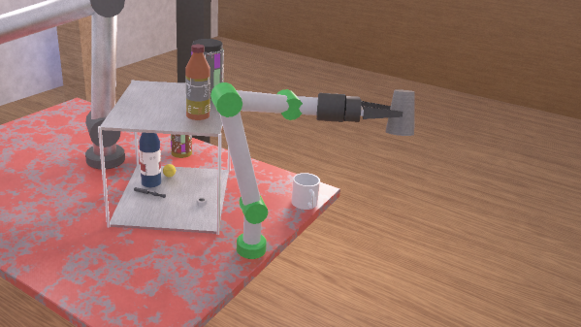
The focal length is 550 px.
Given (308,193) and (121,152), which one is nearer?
(308,193)

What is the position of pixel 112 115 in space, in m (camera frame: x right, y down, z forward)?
(-0.446, -0.119, 1.346)

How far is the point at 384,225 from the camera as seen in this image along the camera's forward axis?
2.816 metres

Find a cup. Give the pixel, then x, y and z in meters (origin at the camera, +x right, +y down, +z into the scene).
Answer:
(406, 108), at (0.268, -0.128, 1.300)

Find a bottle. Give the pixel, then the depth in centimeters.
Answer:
[198,84], 131.6 centimeters

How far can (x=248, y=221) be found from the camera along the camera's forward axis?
130.0 cm

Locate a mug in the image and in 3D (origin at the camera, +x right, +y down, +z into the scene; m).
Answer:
[306, 193], at (0.042, 0.084, 1.549)

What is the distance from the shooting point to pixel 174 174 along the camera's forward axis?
164.6 centimetres

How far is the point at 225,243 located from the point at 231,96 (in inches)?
17.21

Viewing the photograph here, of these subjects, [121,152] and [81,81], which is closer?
[121,152]

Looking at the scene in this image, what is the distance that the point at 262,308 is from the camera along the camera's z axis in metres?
2.216

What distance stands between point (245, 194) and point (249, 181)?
0.036 metres

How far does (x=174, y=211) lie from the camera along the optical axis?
1496 mm

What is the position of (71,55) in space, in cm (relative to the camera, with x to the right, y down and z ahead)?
(-111.7, -54.9, 270.3)

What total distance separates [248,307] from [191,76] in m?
1.202

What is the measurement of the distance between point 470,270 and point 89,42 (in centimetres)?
211.7

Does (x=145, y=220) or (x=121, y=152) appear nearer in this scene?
(x=145, y=220)

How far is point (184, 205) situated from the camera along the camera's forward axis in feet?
5.008

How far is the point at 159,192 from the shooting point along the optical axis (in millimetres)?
1574

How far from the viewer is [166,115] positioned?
1.369 m
